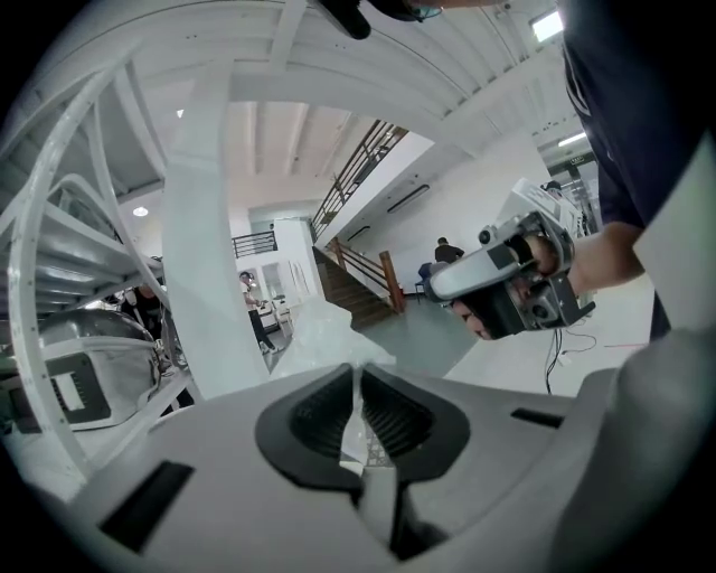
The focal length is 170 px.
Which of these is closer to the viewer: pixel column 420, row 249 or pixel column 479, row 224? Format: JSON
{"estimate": "pixel column 479, row 224"}
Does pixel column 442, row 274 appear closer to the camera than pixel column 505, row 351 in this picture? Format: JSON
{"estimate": true}
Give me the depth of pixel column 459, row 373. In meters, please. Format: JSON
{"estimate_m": 1.06}
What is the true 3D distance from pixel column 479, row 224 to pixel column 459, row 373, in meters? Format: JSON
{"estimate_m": 2.30}
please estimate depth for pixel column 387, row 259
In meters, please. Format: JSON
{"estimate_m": 2.91}
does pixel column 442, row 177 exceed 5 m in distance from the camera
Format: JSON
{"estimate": false}
